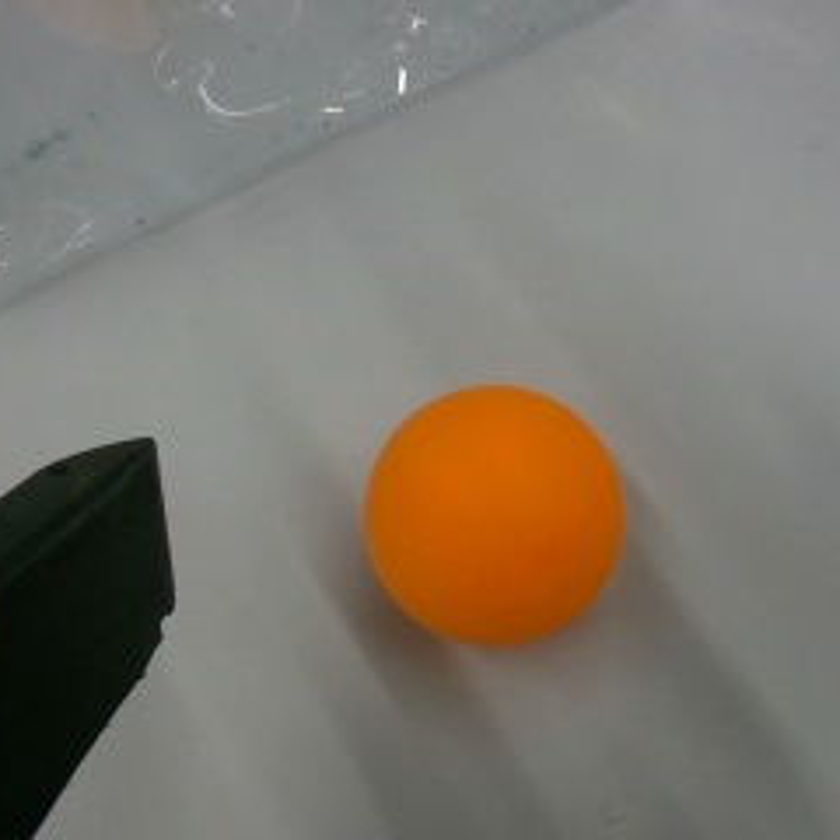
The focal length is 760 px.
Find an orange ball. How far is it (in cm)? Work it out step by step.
Pixel: (495, 481)
Edge pixels: (365, 514), (621, 514)
Size in the image = 621 − 365 = 256 px
Physical size ≈ 3.7 cm
Depth = focal length × physical size ÷ size in the image = 760 × 3.7 ÷ 256 = 11.0 cm
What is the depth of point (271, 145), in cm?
17.4
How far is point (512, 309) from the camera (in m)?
0.16
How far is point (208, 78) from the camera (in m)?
0.18
